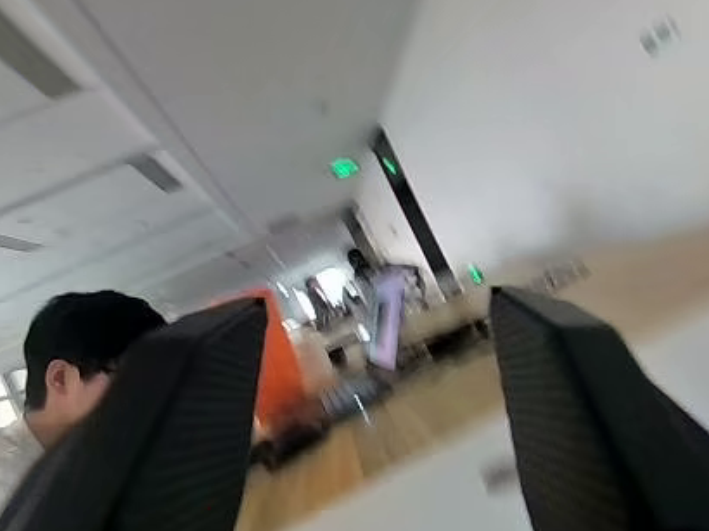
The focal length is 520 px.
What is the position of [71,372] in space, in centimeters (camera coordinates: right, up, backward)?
(-45.1, -17.1, -81.5)

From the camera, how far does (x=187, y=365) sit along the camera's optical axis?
0.223ft

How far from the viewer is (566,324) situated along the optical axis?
0.243 feet

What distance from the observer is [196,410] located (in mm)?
68

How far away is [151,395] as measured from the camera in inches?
2.52

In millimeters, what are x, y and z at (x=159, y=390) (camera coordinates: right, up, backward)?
(-24, -16, -64)

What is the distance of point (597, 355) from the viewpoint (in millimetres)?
69

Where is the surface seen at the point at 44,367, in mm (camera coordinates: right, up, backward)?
(-497, -163, -817)

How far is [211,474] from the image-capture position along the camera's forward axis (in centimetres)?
7.2

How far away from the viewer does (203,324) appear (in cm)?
7.9

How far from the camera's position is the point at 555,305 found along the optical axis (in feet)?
0.273

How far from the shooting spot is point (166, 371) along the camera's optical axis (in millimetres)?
67
